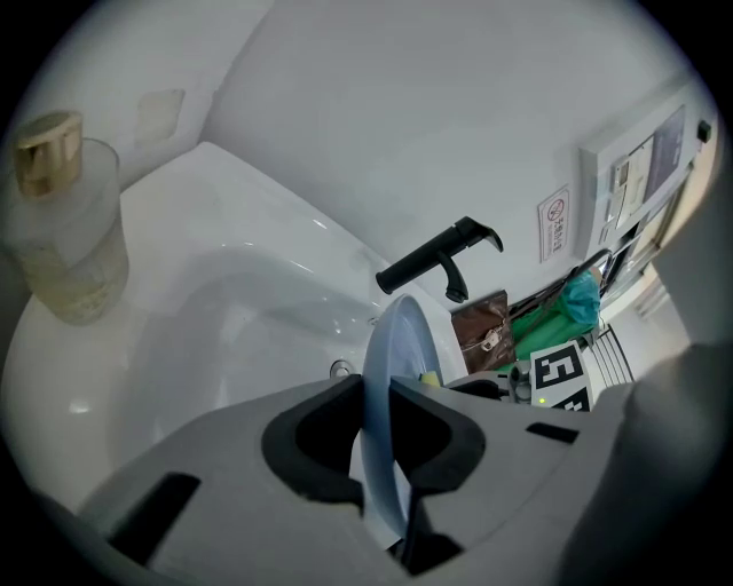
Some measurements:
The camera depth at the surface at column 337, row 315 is 26 cm.
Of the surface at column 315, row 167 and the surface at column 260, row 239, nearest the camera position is the surface at column 260, row 239.
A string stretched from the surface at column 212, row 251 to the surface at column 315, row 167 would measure 19 cm.
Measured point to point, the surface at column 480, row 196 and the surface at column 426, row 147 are 15 cm apart.
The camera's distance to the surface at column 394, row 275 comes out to 29 cm.
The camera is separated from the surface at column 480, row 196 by 27 cm.
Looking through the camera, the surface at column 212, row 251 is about 13 cm away.
